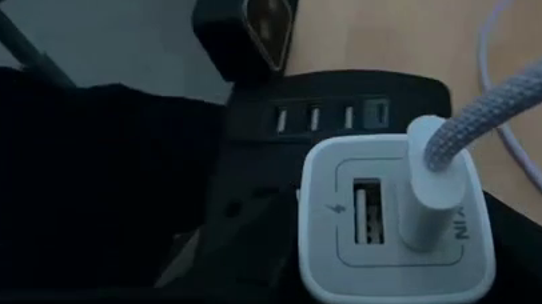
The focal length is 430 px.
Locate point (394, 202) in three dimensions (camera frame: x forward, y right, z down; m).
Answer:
(0.074, 0.022, 0.009)

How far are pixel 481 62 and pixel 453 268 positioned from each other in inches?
5.90

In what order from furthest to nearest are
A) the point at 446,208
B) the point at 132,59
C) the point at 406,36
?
the point at 132,59 → the point at 406,36 → the point at 446,208

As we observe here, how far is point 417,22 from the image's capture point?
0.690 feet

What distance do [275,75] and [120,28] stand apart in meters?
1.498

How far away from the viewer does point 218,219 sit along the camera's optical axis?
174 millimetres

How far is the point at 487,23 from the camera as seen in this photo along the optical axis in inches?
7.72

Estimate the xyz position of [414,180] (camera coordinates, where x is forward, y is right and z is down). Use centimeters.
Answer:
(6.5, 2.2, 0.5)

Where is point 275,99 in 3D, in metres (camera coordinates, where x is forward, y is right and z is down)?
(0.197, 0.003, -0.024)

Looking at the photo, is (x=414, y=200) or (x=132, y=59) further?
(x=132, y=59)

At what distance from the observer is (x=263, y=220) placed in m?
0.082

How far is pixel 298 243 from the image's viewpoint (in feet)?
0.245

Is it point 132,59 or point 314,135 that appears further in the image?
point 132,59

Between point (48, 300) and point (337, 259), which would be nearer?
point (48, 300)

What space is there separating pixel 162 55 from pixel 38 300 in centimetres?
146.6

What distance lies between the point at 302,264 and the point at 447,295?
24 millimetres

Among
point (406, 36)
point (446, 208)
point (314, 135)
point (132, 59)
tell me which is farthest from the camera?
point (132, 59)

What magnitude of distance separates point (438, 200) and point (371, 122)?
113 mm

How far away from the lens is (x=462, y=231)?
7.0 centimetres

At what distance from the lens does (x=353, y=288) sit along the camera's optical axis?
0.069m

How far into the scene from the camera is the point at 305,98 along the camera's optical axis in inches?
7.51

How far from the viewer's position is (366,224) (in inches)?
2.90

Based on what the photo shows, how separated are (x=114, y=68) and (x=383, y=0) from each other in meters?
1.372
